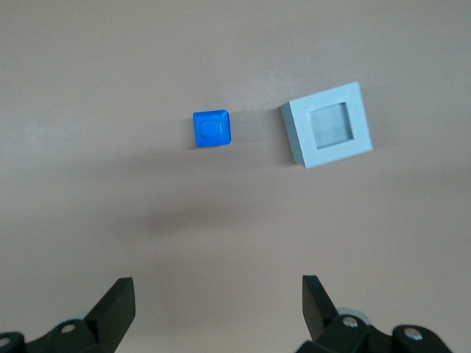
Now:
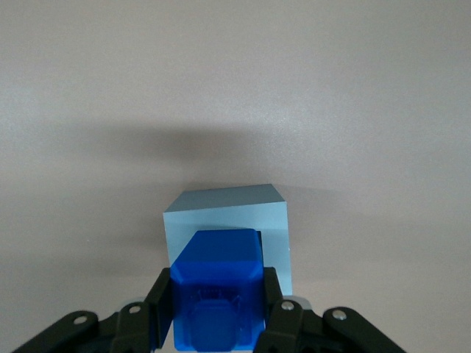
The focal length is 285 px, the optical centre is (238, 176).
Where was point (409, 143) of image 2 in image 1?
[426, 44]
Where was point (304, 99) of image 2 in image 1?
[351, 29]
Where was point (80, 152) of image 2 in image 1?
[213, 91]
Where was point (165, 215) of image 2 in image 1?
[292, 101]
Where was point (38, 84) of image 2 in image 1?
[181, 52]
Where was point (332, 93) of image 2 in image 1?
[369, 21]
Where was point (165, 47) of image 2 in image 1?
[258, 12]
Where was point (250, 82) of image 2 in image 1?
[315, 24]
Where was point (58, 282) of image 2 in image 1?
[210, 181]
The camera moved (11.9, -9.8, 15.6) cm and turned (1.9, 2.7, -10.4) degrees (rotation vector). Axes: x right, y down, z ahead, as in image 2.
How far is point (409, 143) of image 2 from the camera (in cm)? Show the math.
In image 1: (426, 44)
Lens distortion: small
Without the rotation = (426, 44) rotated by (-1.9, -2.7, 10.4) degrees = (424, 92)
Shift in y = 92 - 143 = -51 px
Pixels from centre = 92 - 176 = -84 px
Depth = (focal length * move down - pixels from centre * move ahead) / shift = (285 * (-9.8) - (-84) * 15.6) / (-51) = (-2793 - (-1310.4)) / (-51) = -1482.6 / (-51) = 29.1 cm
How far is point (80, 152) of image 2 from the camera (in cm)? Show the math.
In image 1: (213, 91)
Lens distortion: small
Without the rotation = (213, 91) rotated by (-1.9, -2.7, 10.4) degrees = (215, 97)
Shift in x = 215 - 80 = 135 px
Pixels from centre = 215 - 238 = -23 px
Depth = (focal length * move right - pixels from centre * move ahead) / shift = (285 * 11.9 - (-23) * 15.6) / 135 = (3391.5 - (-358.8)) / 135 = 3750.3 / 135 = 27.8 cm
